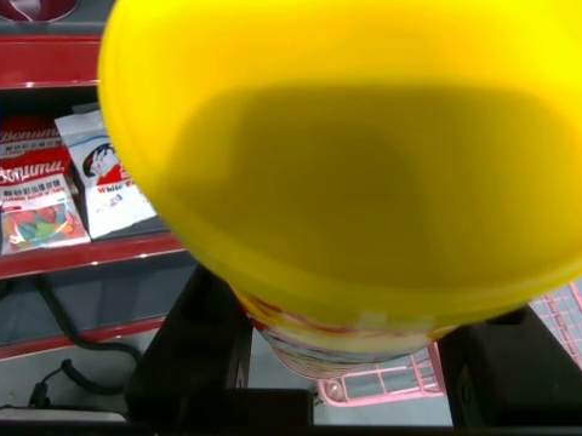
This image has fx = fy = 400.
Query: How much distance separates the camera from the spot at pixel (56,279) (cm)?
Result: 103.3 cm.
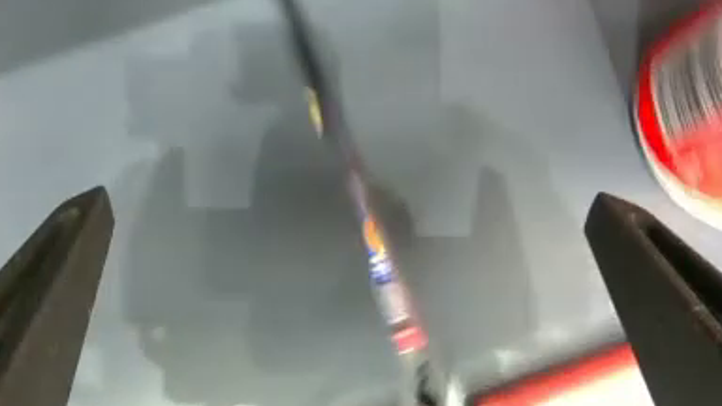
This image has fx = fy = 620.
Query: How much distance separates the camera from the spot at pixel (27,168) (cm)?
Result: 18.6 cm.
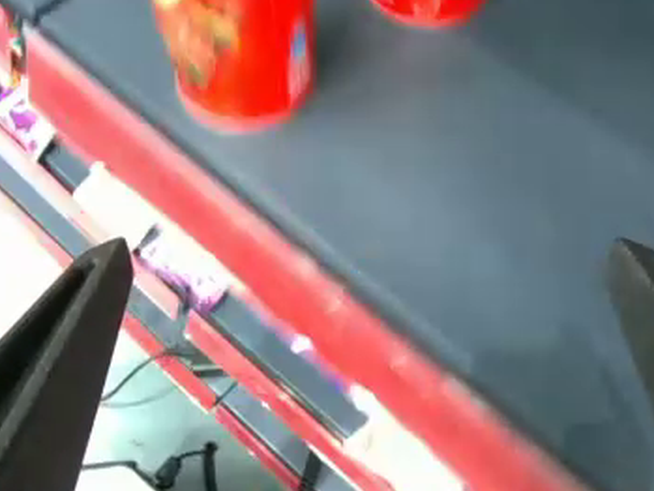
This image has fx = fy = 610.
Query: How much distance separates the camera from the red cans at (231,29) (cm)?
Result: 23.4 cm.
